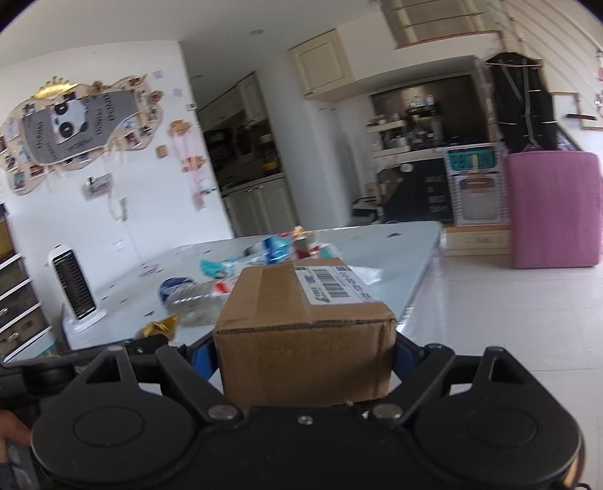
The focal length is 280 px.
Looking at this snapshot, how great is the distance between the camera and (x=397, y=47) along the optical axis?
4.955 feet

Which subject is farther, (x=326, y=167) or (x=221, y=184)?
(x=221, y=184)

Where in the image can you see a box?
(305, 332)

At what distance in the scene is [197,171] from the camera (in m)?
1.44

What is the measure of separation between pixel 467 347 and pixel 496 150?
1336 mm

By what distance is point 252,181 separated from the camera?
2873mm

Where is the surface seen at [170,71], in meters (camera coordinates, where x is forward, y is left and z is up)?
(1.221, 0.811, 1.115)

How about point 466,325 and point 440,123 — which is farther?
point 440,123

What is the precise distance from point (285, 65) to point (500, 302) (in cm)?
246.2

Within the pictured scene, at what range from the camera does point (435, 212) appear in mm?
2035

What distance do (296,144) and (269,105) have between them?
0.48 m

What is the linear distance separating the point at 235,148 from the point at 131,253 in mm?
2683

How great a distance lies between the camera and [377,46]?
5.174 ft

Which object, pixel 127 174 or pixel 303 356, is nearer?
pixel 303 356

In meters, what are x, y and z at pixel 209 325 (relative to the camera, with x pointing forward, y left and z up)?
(0.437, 0.164, -0.107)

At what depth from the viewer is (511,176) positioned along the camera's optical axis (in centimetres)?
136.9

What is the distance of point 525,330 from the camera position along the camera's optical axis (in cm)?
106.4

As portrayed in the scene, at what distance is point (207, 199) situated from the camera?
58.80 inches
